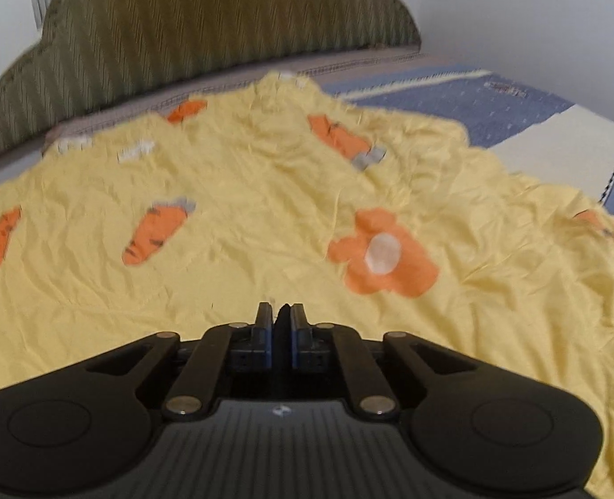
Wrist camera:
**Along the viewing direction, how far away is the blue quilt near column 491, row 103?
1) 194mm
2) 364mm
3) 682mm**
3

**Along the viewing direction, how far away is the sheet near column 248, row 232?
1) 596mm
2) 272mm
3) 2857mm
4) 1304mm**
2

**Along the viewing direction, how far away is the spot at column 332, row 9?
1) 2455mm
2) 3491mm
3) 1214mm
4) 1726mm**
3

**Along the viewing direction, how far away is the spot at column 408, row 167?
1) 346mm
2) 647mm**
1

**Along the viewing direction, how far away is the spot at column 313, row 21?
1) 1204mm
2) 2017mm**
1

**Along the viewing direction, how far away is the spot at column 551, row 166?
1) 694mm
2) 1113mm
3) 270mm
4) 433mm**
4

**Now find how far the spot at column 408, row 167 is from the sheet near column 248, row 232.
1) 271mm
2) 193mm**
2

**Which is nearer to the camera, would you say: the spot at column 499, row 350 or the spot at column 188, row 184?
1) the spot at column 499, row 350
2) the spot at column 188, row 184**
1

